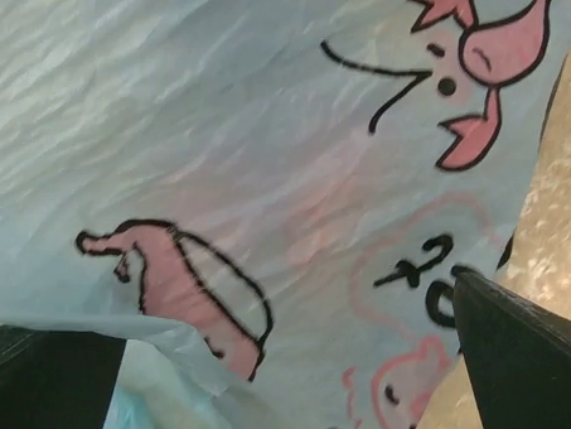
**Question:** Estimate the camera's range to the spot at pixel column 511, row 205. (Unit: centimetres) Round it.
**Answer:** 24 cm

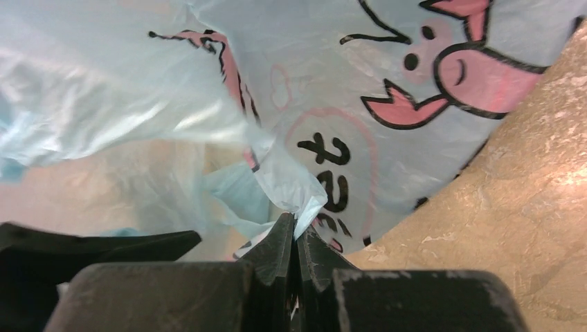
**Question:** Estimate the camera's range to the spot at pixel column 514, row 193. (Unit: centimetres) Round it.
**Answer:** 18 cm

